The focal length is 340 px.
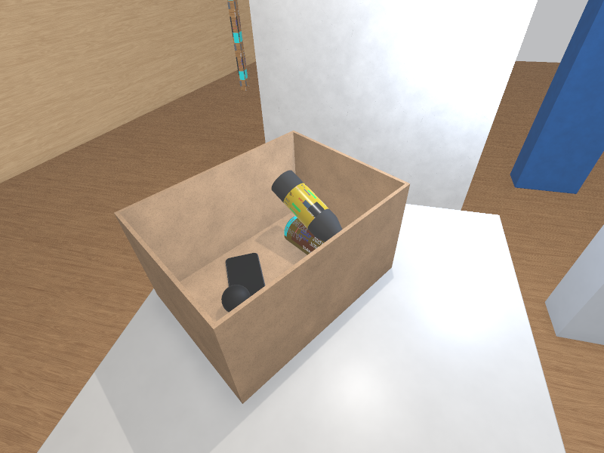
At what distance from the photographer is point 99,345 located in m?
1.516

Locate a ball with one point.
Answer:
(234, 297)

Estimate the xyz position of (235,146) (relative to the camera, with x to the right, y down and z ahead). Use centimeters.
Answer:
(-55.9, -67.4, 284.2)

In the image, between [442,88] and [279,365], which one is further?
[442,88]

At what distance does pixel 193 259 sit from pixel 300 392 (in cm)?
34.7

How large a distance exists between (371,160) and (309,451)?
96.6 centimetres

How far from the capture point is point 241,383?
1.622ft

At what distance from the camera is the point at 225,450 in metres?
0.485

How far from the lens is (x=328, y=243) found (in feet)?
1.578

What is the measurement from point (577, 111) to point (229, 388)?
2334 millimetres

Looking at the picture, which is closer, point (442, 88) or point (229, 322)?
point (229, 322)

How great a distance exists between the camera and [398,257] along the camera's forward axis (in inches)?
29.61

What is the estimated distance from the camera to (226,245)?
2.506 ft

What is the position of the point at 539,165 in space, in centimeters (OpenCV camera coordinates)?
(151.8, -38.9, 214.7)

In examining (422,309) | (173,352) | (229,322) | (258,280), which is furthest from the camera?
(258,280)

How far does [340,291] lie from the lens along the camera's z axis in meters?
0.591

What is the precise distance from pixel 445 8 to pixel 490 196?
1642 millimetres

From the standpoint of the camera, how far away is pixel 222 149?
2812 mm

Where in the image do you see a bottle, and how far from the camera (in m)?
[306,206], 0.664 m
